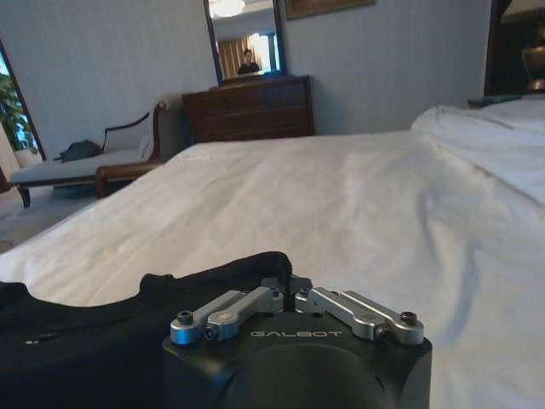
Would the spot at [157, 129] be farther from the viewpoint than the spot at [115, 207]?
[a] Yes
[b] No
a
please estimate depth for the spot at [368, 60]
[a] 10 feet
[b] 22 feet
a
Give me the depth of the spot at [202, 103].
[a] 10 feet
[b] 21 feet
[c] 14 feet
a
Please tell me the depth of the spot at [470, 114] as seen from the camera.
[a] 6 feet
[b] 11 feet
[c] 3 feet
c
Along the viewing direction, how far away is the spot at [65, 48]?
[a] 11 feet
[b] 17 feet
a
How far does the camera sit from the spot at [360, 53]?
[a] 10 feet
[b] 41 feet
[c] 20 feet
a
